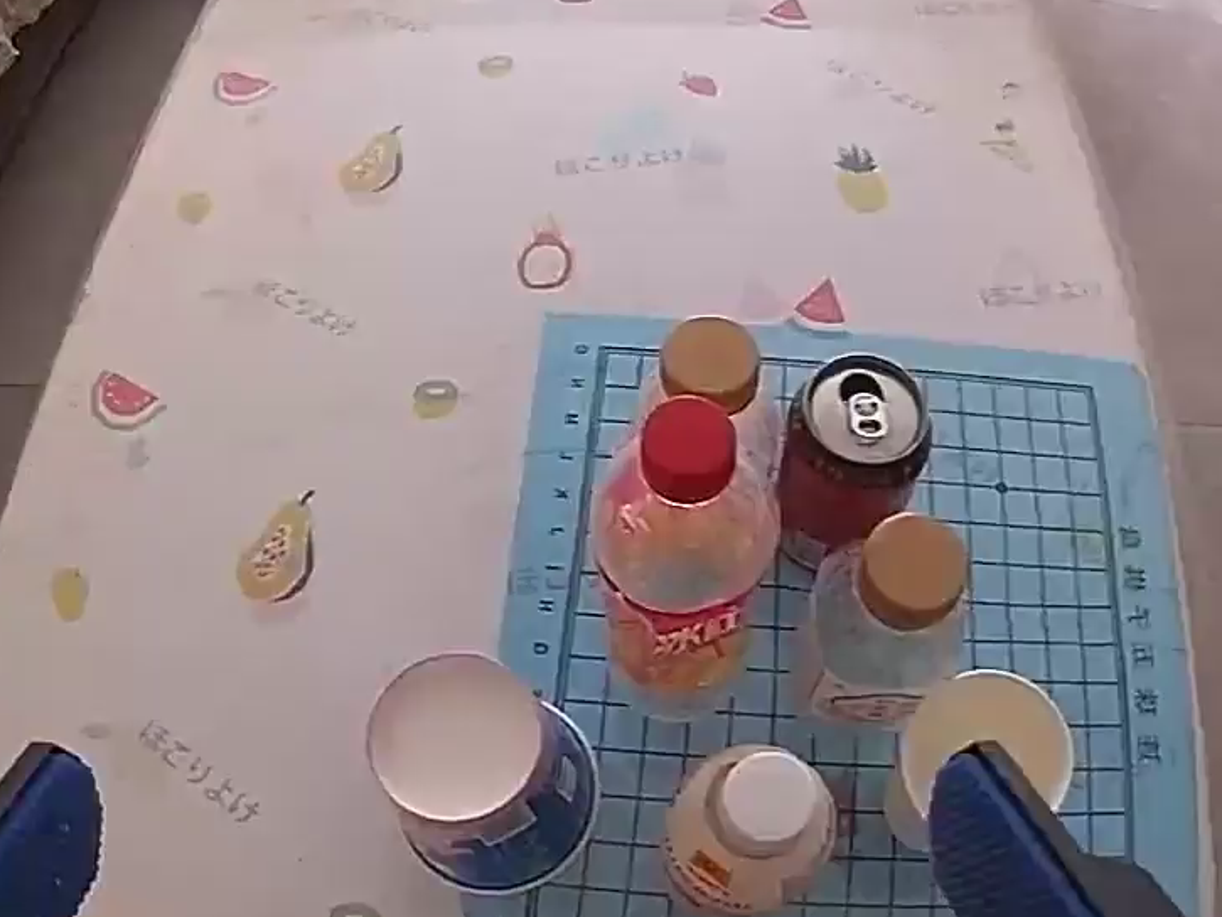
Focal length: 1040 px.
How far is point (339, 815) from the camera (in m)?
0.479
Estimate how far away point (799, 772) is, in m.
0.323
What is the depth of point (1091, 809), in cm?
42.9
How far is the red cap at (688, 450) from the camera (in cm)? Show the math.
True size ≈ 3.2 cm
Opposite edges: (688, 396), (688, 503)
Size in the image = 503 − 396 = 107 px
Distance from the camera = focal length × true size ÷ size in the image = 1040 × 3.2 ÷ 107 = 31.1 cm
